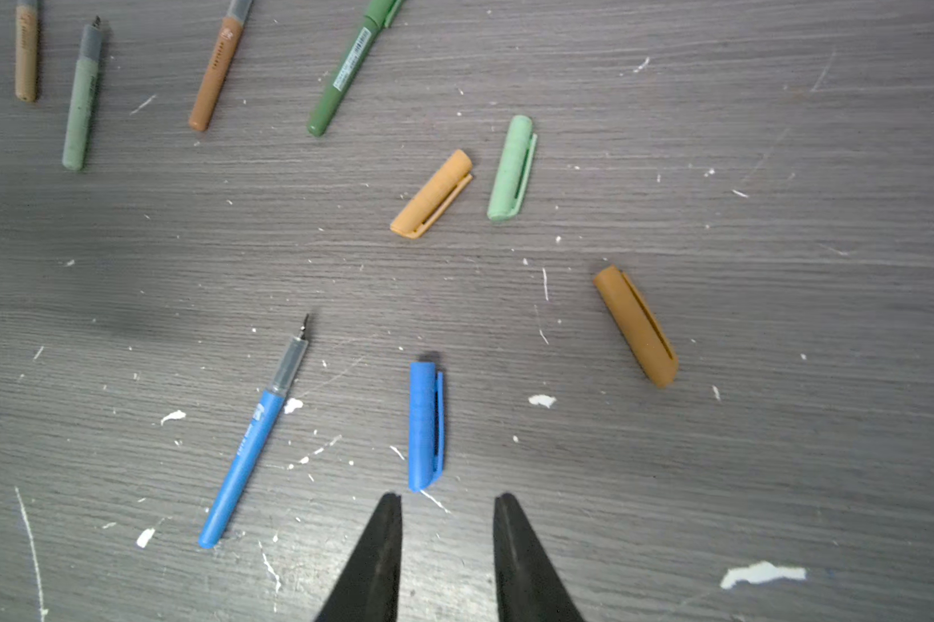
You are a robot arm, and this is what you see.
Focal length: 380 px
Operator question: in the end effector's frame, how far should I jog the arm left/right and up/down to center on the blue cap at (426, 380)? Left: 0.4 in, then down: 1.5 in
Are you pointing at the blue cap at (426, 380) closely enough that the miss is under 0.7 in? No
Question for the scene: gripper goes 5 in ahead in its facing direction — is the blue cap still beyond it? No
